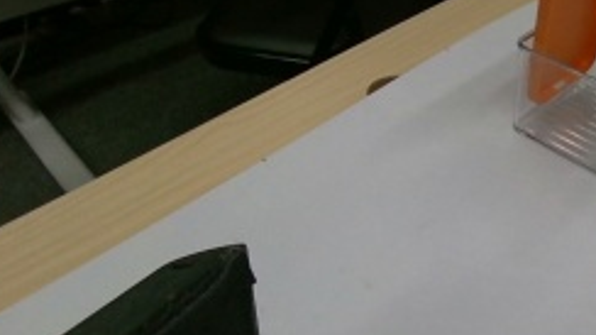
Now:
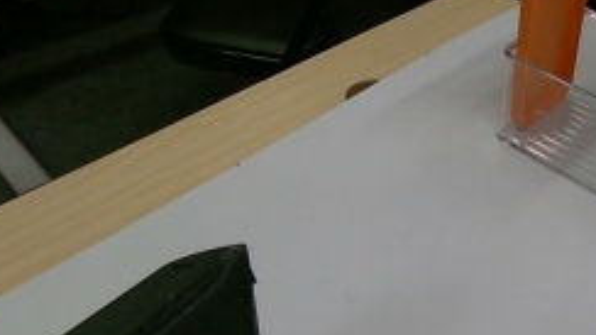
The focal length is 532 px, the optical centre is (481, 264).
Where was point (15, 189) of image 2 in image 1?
[65, 190]
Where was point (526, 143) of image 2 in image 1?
[542, 133]
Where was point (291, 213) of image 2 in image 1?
[313, 207]
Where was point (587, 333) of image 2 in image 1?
out of view
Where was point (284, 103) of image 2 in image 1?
[308, 102]
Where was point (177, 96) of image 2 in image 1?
[213, 99]
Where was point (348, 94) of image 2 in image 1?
[369, 90]
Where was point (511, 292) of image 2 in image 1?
[525, 281]
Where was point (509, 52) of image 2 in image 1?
[522, 44]
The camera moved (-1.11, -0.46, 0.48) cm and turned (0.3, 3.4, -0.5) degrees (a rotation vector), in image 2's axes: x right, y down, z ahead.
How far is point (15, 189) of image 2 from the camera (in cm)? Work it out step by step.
Same point in image 1: (65, 190)
Lens distortion: small
Corrected for the turn = (65, 190) rotated by (-0.3, -3.4, 0.5) degrees = (13, 185)
Parallax in y = 185 − 189 = -4 px, too small to triangulate
Depth ≈ 114.1 cm
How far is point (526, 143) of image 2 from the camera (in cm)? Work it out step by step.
Same point in image 1: (542, 133)
Lens distortion: small
Corrected for the turn = (542, 133) rotated by (-0.3, -3.4, 0.5) degrees = (511, 137)
Parallax in x = 511 − 526 = -15 px
Pixels from centre = 511 − 481 = 30 px
Depth = (focal length × move right − pixels from centre × move ahead) / parallax = (532 × (-1.11) − 30 × 0.48) / (-15) = (-590.52 − 14.4) / (-15) = -604.92 / (-15) = 40.3 cm
